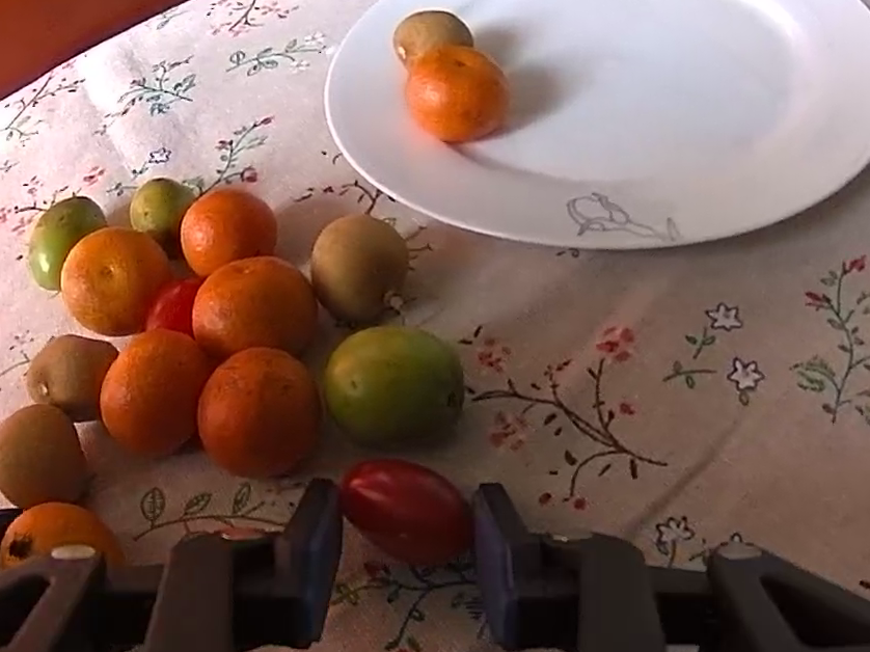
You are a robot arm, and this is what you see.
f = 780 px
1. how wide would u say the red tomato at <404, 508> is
0.027 meters
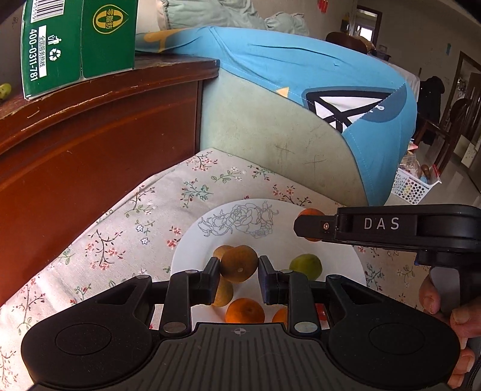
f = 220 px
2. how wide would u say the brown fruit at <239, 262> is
0.027 meters
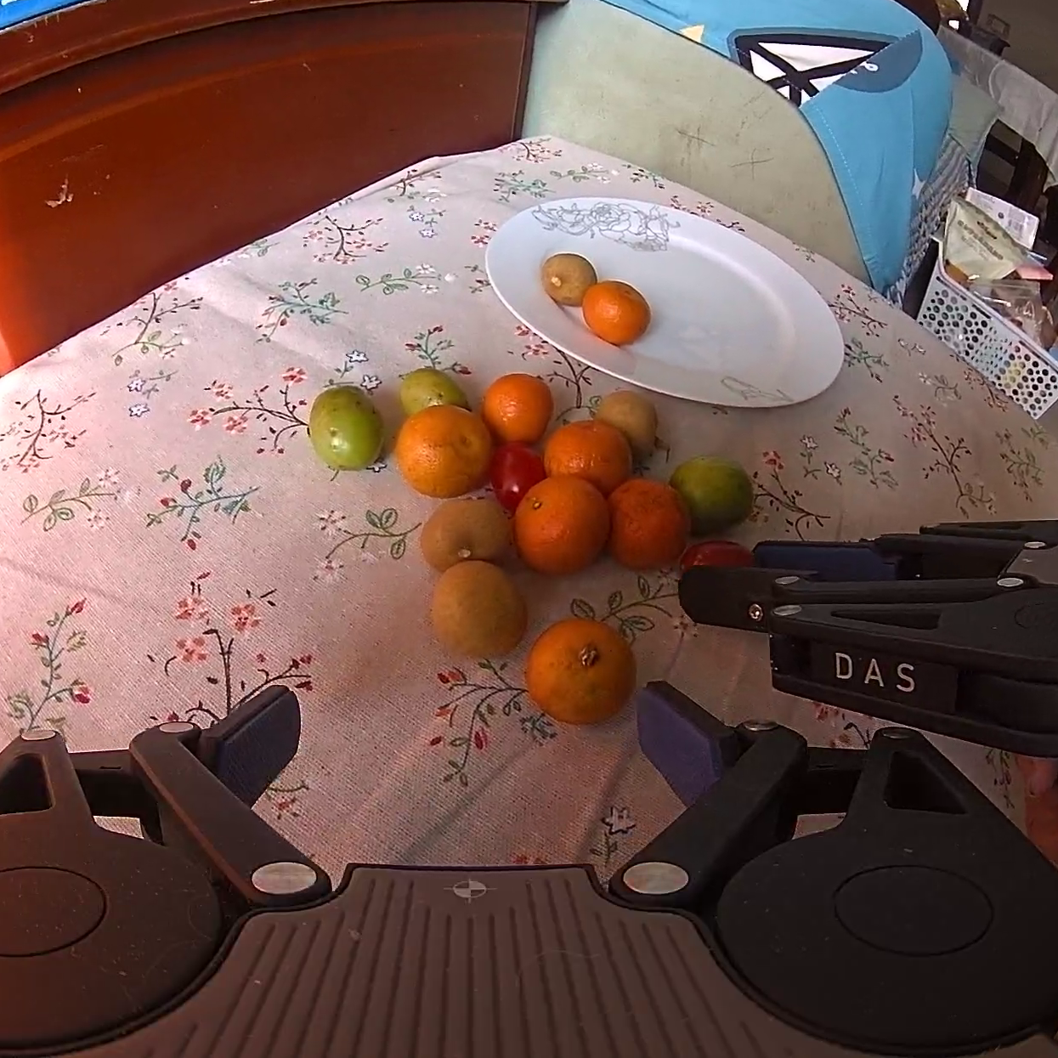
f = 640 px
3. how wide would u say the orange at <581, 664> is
0.031 meters
